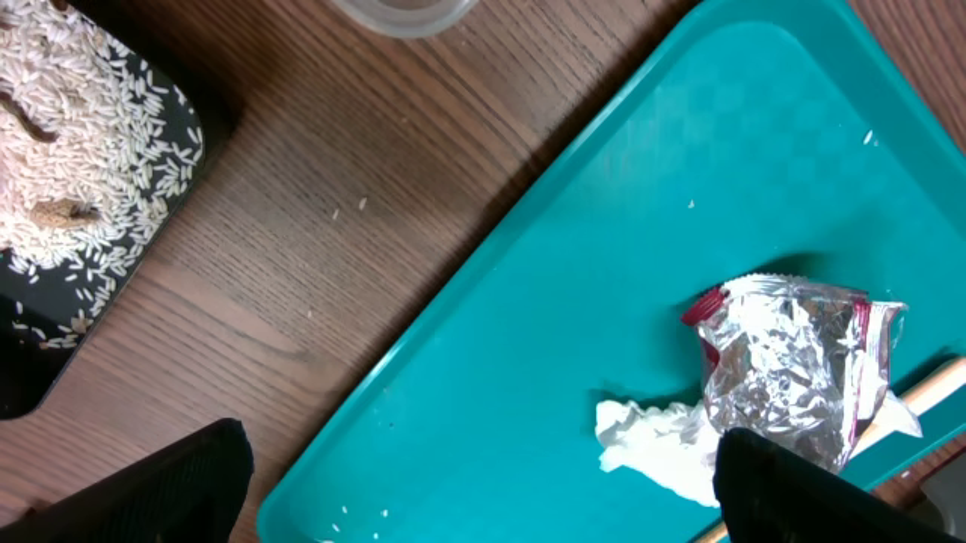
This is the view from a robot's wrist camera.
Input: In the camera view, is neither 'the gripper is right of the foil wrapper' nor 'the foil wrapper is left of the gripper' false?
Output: No.
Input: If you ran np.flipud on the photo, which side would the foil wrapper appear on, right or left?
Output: Right.
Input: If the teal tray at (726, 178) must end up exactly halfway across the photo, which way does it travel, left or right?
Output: Left.
